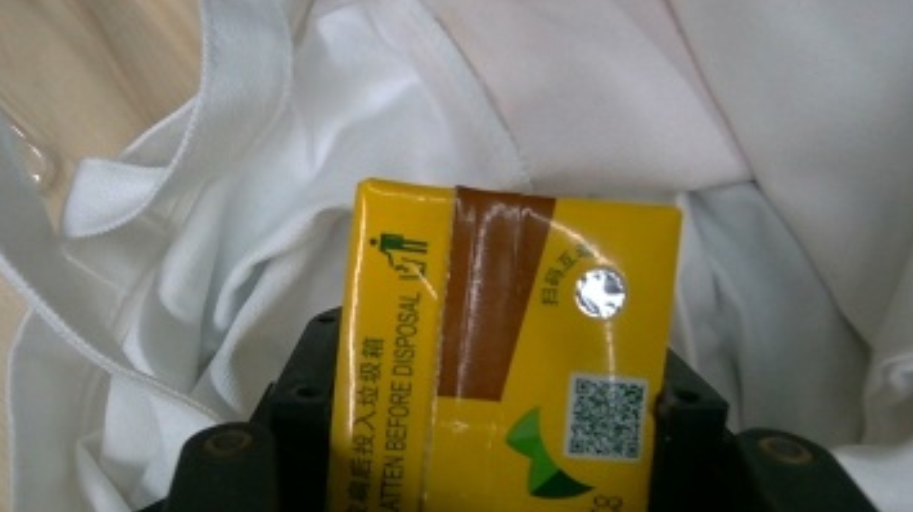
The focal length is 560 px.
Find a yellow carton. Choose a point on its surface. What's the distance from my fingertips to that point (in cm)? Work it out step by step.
Where the fingertips would meet: pixel (460, 338), depth ~ 11.2 cm
Yellow carton: pixel (510, 299), depth ~ 7.2 cm
Ahead = object depth - fingertip depth = 7.2 - 11.2 = -4.0 cm
Right of the fingertips ~ 0.3 cm
Down from the fingertips ~ -0.7 cm
Straight-line distance = sqrt(ahead**2 + right**2 + down**2) = sqrt((-4.0)**2 + 0.3**2 + (-0.7)**2) = 4.1 cm
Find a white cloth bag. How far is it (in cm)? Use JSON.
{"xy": [767, 106], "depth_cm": 15.4}
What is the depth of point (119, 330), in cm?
17.0
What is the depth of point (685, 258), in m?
0.178
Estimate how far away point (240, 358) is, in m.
0.157
